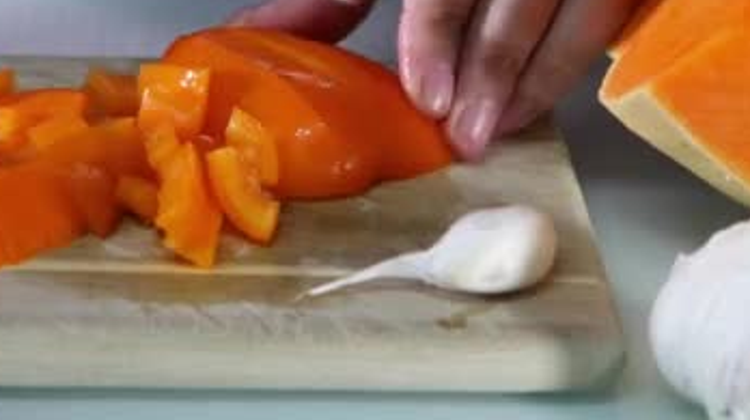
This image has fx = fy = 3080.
3D distance between the sliced orange bell pepper at <315, 110> and the wooden cutting board at <143, 283> (millimetres): 79
the wooden cutting board at <143, 283> range from camera (millimetres): 773
sensor-to-sliced orange bell pepper at <315, 110> distance (millimetres): 822
the spot at pixel <623, 24> observed depth (millimetres): 843
point-to-point distance the spot at pixel <567, 54>–the spot at pixel <623, 24> (millimetres): 17
the spot at pixel <529, 255> to the spot at pixel <401, 322> dist (millimetres): 37
the spot at pixel <529, 255> distance from lens (millimetres): 768
the spot at pixel <567, 54> range from camera (millimetres): 845
